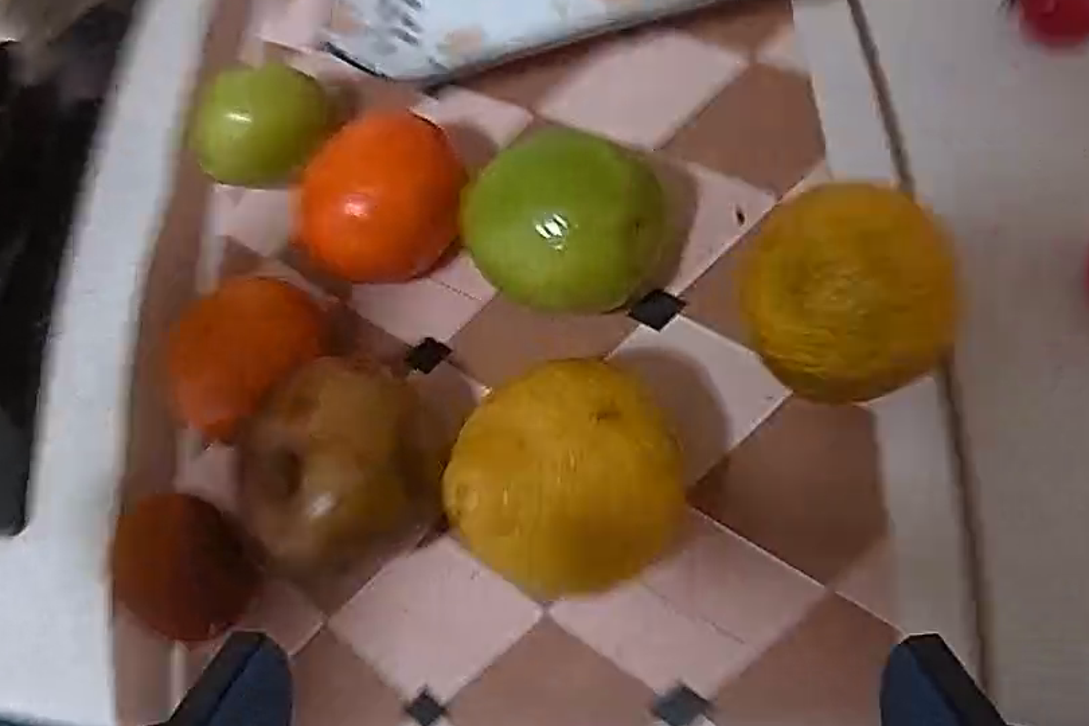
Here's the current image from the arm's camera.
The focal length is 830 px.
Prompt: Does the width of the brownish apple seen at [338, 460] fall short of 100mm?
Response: yes

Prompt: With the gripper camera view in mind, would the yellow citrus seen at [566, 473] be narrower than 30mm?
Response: no

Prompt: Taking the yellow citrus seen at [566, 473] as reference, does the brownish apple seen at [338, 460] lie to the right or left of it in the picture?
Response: left

